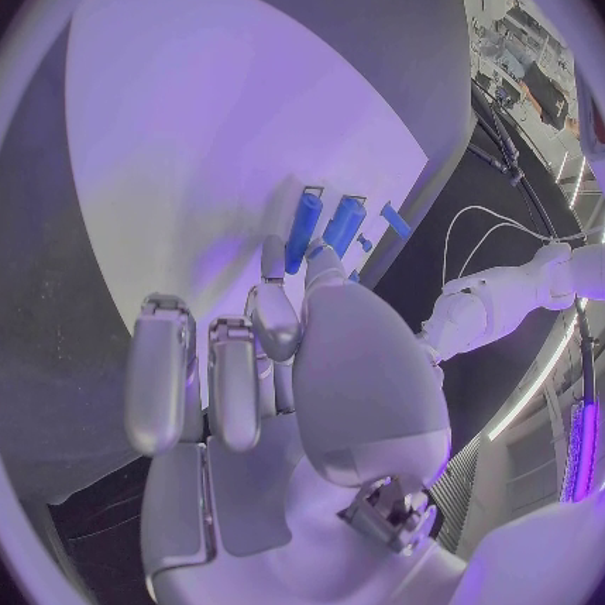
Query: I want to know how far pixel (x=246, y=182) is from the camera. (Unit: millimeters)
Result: Roughly 92 mm from the viewpoint.
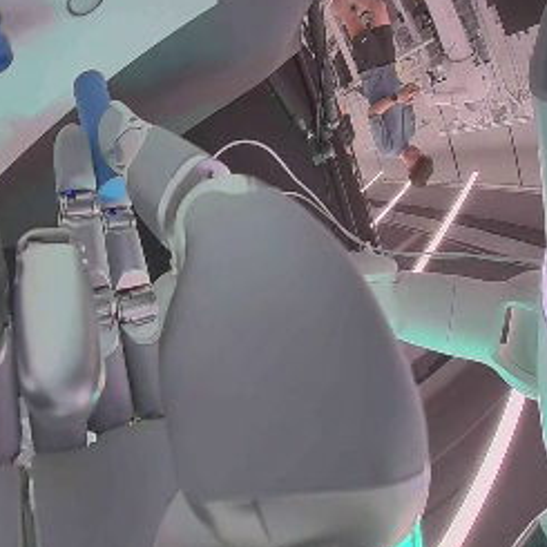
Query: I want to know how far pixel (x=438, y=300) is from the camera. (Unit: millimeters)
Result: Roughly 408 mm from the viewpoint.
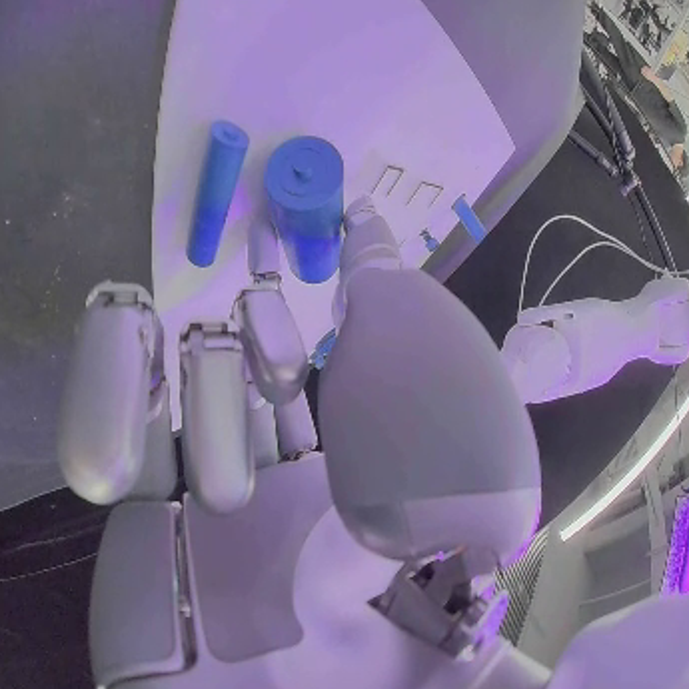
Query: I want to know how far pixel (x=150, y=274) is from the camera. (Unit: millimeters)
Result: Roughly 108 mm from the viewpoint.
